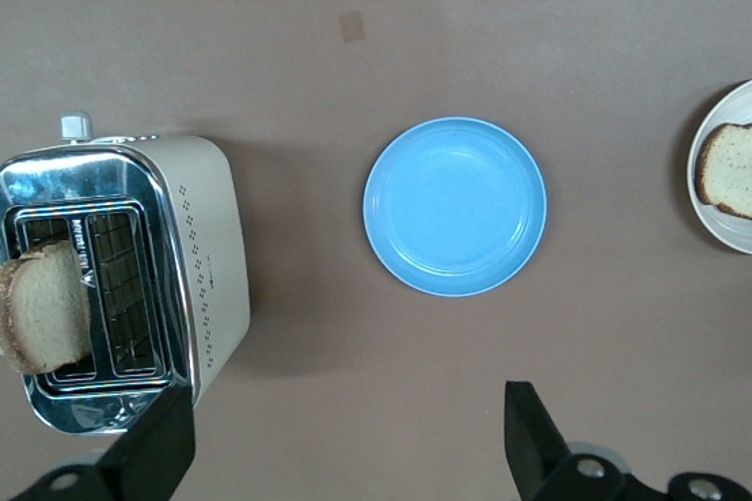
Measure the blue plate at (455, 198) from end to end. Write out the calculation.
True size ≈ 19.9 cm
Edges: (364, 207), (546, 207)
Size in pixels = 546 - 364 = 182 px
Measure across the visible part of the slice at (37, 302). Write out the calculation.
True size ≈ 9.6 cm
Edges: (27, 251), (51, 369)
Size in pixels = √((51 - 27)² + (369 - 251)²) = 120 px
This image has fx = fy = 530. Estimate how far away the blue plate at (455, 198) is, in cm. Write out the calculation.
Depth = focal length × true size / size in pixels = 530 × 19.9 / 182 = 58.0 cm
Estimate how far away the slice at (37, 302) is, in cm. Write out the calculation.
Depth = focal length × true size / size in pixels = 530 × 9.6 / 120 = 42.4 cm
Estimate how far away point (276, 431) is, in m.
0.65
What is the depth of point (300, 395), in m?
0.64
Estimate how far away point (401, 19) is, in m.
0.57
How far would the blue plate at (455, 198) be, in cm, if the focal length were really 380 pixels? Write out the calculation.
Depth = focal length × true size / size in pixels = 380 × 19.9 / 182 = 41.5 cm
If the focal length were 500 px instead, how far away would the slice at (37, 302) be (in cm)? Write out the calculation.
Depth = focal length × true size / size in pixels = 500 × 9.6 / 120 = 40.0 cm
